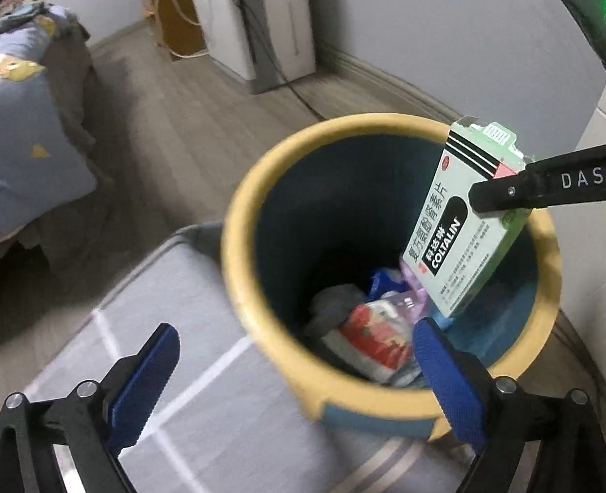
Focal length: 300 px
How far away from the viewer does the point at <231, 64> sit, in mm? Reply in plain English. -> In this image, the depth of the point at <231, 64> is roughly 803 millimetres.
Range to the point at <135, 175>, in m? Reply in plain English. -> The distance from the camera to the point at <135, 175> is 0.669 metres.
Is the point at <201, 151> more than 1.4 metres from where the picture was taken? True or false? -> False.
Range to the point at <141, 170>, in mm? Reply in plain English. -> From where the picture was taken, the point at <141, 170> is about 676 millimetres away.
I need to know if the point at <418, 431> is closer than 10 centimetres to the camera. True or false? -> False.
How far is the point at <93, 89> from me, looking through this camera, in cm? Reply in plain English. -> The point at <93, 89> is at a depth of 113.4 centimetres.
